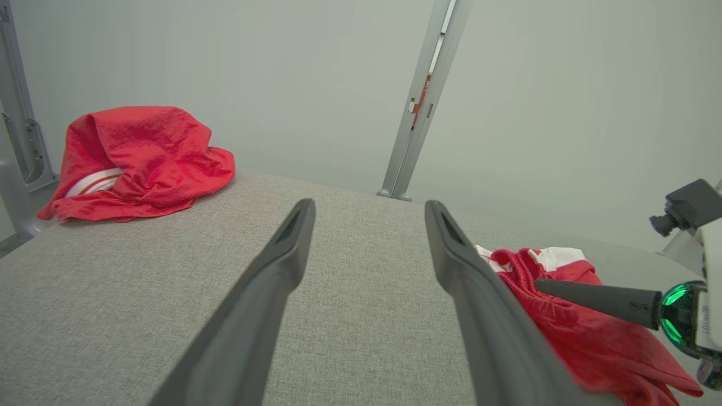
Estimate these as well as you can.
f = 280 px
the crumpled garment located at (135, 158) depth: 11.8 inches
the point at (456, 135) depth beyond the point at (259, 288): 25.7 inches
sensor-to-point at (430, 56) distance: 25.2 inches
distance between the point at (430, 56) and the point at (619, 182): 26.6 inches
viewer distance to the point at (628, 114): 27.2 inches
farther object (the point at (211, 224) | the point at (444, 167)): The point at (444, 167)
